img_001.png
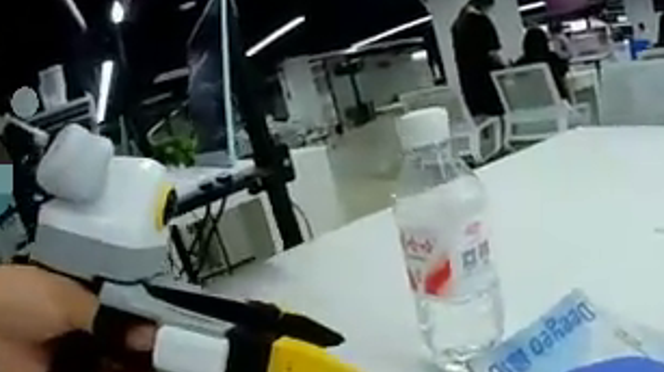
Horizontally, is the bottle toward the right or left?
Right
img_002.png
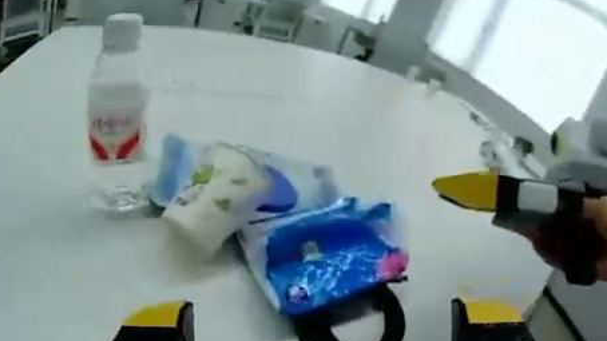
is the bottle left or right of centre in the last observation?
Left
